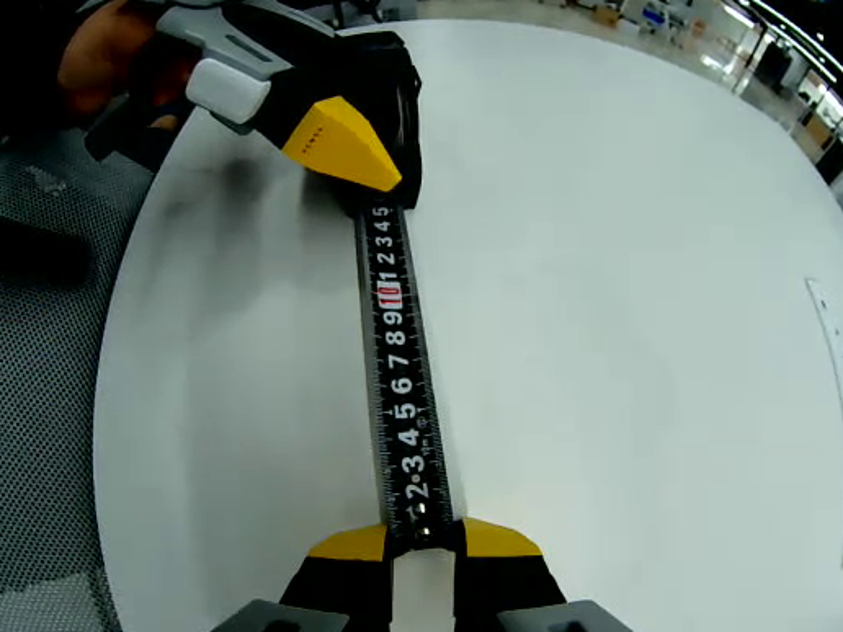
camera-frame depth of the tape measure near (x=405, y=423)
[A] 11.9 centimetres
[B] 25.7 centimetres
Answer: [A] 11.9 centimetres
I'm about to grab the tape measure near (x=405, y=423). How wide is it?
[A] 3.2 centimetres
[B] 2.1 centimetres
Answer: [B] 2.1 centimetres
